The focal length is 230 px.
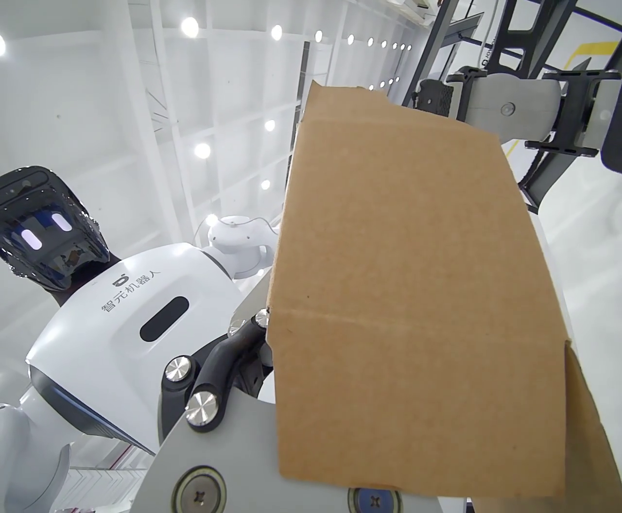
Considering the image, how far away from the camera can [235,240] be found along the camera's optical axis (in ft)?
1.618

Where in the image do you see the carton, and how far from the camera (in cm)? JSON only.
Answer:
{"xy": [412, 301], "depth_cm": 5.3}

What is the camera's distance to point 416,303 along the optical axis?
5.3cm

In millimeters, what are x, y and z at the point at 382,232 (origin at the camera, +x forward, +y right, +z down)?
(60, 23, -4)

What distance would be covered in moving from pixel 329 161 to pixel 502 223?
0.054 m

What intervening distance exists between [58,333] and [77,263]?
0.192 meters

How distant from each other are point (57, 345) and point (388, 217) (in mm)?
374

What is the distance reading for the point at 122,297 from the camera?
0.289 metres

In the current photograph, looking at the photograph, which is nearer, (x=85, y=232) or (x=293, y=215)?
(x=293, y=215)

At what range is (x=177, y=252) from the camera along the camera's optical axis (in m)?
0.370

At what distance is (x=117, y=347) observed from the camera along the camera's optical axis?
0.261m

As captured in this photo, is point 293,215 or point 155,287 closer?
point 293,215

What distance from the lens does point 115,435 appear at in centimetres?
26.5

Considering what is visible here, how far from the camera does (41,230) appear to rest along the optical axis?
0.374 m

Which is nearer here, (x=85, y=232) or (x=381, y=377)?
(x=381, y=377)

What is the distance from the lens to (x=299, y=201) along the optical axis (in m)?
0.068

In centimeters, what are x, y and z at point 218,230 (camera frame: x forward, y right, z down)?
(51.2, -16.7, -3.5)

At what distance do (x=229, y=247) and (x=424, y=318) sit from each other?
468mm
